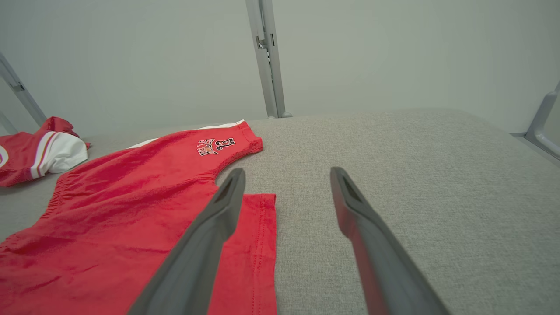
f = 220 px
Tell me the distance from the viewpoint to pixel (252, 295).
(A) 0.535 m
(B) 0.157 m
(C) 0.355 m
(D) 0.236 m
B
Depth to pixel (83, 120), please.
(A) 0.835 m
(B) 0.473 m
A
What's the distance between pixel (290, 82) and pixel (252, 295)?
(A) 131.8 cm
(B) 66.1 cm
B
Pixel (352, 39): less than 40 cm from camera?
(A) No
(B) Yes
A
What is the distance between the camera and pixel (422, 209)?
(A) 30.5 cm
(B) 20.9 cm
B
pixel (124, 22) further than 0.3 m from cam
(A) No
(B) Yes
B
